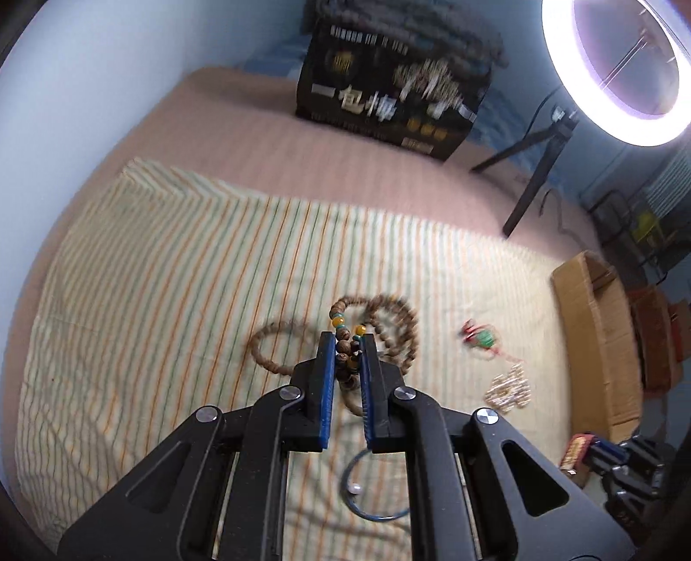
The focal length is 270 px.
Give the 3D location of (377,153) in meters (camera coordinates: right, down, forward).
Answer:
(0.041, -0.162, 0.316)

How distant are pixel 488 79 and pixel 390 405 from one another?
0.37 meters

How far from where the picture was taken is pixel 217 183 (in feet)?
0.73

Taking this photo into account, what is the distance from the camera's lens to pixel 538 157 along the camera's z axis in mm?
595

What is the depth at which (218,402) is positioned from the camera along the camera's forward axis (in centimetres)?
14.9

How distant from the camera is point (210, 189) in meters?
0.22

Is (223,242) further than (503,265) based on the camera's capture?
No

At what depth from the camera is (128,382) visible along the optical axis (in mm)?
132

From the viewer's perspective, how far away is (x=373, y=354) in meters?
0.10

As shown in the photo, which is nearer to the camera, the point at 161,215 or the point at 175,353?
the point at 175,353

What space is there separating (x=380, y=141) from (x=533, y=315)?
11.70 inches

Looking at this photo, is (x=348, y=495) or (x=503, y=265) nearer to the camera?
(x=348, y=495)

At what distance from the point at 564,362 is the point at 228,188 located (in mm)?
423

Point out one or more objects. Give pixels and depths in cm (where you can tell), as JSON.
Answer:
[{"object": "long brown wooden bead necklace", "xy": [390, 323]}, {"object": "striped cloth", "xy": [170, 281], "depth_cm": 17.3}]

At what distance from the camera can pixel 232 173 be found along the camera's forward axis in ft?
0.78

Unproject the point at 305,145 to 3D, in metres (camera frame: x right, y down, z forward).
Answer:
(-0.047, -0.160, 0.287)

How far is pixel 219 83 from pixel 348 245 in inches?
14.16

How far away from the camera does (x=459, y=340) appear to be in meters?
0.22
